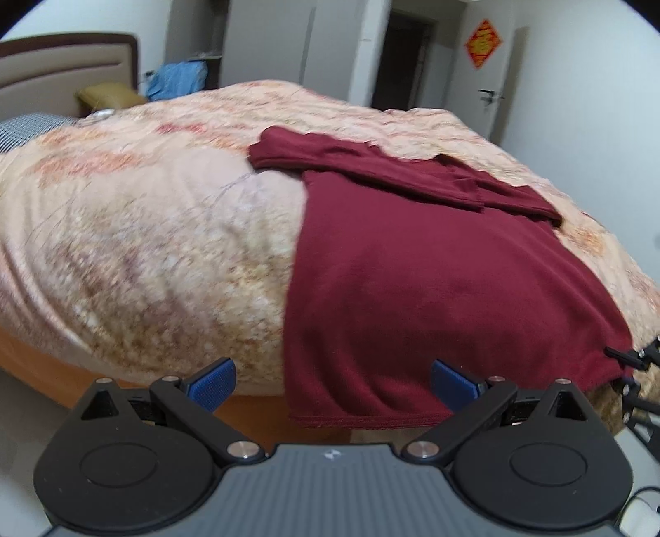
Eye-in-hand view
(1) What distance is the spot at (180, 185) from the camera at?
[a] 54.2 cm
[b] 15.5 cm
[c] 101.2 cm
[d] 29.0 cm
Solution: d
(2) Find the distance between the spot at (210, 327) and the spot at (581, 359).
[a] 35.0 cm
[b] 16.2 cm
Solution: a
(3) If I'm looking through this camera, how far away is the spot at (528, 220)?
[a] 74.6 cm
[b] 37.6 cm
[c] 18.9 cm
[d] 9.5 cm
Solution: b
